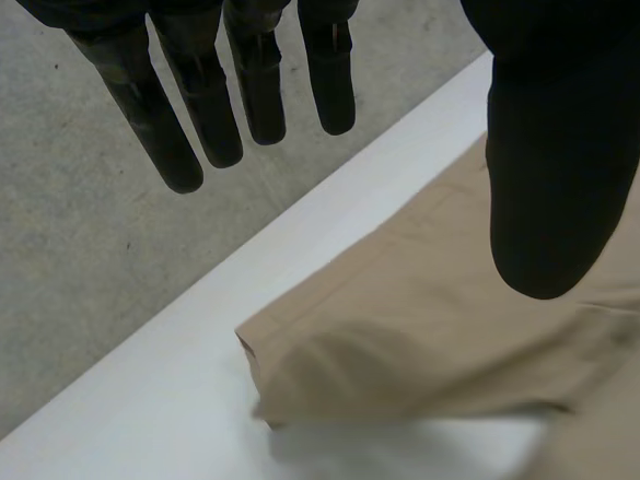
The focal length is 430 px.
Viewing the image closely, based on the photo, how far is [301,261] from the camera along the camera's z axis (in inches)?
20.91

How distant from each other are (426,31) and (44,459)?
83.2 centimetres

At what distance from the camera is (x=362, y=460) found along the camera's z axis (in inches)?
11.26

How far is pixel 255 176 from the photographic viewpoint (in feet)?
2.148

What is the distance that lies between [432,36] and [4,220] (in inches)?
28.33

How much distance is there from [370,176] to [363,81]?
0.194 metres

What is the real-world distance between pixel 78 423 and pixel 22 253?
0.719 ft

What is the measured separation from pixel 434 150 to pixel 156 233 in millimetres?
401

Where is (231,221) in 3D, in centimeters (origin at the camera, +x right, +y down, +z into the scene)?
(-13.2, -2.8, 64.7)

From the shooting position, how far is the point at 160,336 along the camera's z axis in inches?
21.53

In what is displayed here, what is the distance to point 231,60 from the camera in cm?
61.3

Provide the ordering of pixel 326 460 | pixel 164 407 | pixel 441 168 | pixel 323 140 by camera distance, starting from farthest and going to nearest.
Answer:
pixel 323 140, pixel 441 168, pixel 164 407, pixel 326 460

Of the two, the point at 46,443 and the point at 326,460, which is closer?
the point at 326,460

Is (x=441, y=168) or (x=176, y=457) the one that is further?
(x=441, y=168)

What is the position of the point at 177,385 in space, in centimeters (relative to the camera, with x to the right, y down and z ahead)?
(-14.7, 15.1, 44.4)

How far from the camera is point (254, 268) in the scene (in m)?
0.573

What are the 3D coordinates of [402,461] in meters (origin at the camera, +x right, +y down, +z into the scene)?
(0.053, 0.143, 0.271)

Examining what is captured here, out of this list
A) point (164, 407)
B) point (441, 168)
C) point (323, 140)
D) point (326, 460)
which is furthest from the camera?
point (323, 140)

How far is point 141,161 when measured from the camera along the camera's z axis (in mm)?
580

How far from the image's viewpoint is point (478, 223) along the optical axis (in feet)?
1.326

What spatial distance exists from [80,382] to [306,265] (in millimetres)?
336

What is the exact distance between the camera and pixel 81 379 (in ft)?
1.836

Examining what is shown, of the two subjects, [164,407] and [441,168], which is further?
[441,168]
